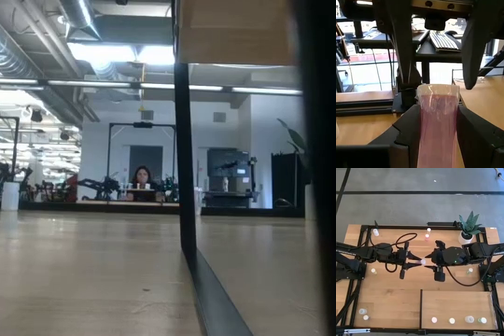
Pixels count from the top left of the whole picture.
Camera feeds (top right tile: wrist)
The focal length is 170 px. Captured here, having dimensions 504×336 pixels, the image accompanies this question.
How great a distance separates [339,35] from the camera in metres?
2.33

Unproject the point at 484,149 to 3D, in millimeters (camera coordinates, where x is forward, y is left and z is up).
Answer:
(65, -25, -26)

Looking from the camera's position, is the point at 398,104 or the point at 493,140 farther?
the point at 398,104

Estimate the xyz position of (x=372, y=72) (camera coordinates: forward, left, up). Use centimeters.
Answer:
(304.6, 84.2, 20.1)

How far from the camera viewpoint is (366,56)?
3.25 meters

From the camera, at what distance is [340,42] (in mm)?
2158

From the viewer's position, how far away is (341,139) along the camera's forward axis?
1.783 ft

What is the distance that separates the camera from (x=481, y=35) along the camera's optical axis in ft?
0.43

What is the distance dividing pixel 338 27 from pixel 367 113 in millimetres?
2227

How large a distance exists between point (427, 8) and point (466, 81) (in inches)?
2.99

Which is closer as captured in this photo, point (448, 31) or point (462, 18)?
point (462, 18)

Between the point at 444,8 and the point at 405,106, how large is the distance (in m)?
0.51

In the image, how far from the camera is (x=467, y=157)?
83mm

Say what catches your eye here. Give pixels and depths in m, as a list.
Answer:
- pink bottle (437, 128): 0.106 m

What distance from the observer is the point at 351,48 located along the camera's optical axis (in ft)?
9.33

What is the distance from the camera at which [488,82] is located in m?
0.53

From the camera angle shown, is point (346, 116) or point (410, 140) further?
point (346, 116)

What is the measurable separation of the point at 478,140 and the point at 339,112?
2.199ft
